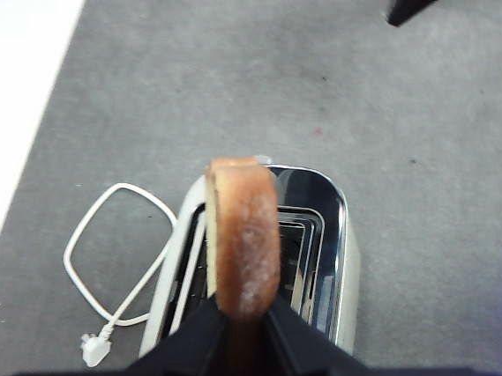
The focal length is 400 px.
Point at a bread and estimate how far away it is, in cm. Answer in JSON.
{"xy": [243, 229], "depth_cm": 9.9}
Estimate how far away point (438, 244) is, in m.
0.457
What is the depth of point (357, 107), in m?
0.552
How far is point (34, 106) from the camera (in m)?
0.749
